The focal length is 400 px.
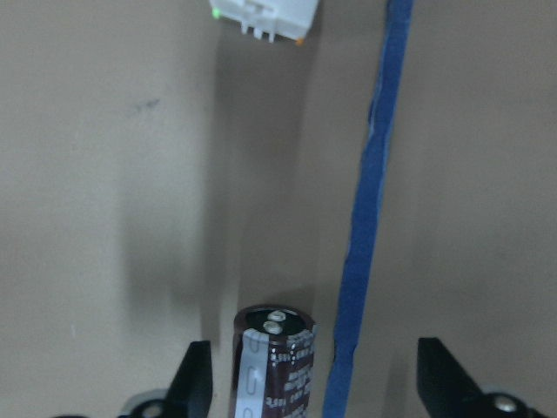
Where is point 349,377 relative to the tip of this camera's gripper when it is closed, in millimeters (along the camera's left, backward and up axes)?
(-16, -9, -13)

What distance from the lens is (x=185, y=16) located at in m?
0.140

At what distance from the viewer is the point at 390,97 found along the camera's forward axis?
149mm

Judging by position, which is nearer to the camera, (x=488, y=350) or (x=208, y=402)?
(x=208, y=402)

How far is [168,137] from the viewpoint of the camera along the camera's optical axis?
148 millimetres

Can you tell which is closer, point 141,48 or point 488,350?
point 141,48

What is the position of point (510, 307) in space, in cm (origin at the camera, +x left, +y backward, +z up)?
(-9.5, -16.7, -4.1)

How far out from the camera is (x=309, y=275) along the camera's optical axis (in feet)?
0.526

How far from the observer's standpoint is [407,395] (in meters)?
0.172

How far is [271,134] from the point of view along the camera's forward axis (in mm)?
149

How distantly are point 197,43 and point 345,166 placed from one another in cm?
6.9

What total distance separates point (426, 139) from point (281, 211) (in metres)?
0.062

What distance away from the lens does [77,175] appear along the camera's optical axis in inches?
5.84

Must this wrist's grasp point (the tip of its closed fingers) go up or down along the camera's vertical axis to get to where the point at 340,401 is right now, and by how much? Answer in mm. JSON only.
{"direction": "down", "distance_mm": 24}

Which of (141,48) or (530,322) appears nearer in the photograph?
(141,48)

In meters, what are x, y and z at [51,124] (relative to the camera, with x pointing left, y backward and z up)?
(0.083, -0.145, 0.030)

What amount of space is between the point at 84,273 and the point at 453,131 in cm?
15.1

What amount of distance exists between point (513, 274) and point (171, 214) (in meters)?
0.140

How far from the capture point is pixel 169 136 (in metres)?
0.147

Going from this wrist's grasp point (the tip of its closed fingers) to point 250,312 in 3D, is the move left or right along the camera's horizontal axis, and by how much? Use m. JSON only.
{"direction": "left", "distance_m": 0.024}

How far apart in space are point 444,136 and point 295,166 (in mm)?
58

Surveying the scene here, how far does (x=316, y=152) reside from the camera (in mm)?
152

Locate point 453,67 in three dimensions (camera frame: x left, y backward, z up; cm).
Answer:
(-6.3, -14.8, 5.2)

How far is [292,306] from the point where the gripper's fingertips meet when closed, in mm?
20

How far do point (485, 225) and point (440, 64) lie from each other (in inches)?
2.57
